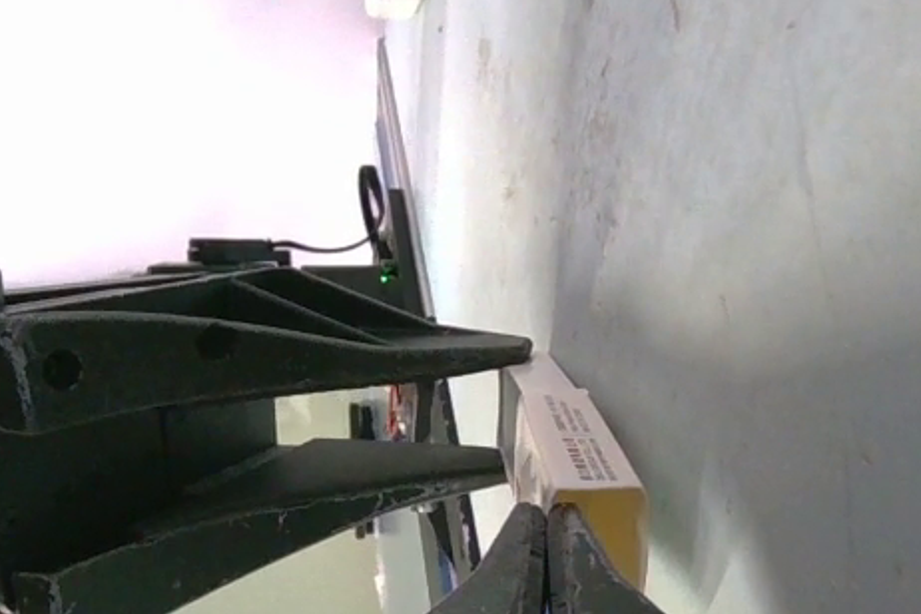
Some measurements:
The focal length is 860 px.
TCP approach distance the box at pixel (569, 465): 1.1cm
